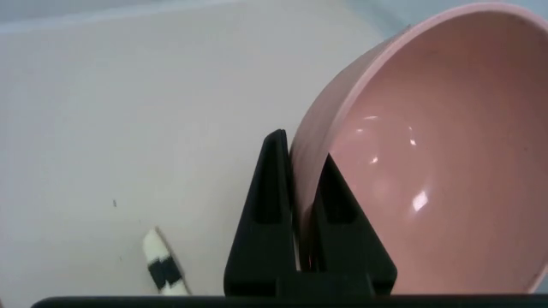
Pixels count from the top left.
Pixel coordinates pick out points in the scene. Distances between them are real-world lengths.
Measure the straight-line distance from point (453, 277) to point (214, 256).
223 millimeters
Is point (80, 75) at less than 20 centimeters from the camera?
no
